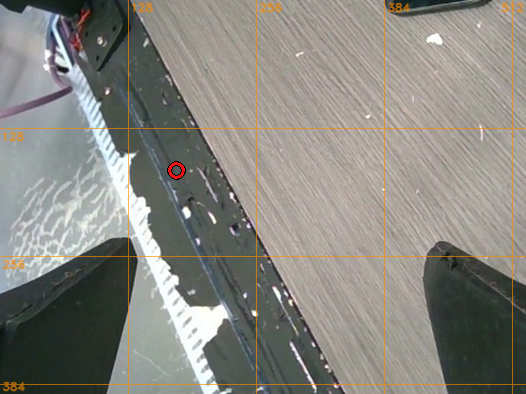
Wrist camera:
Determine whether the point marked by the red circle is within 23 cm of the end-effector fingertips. no
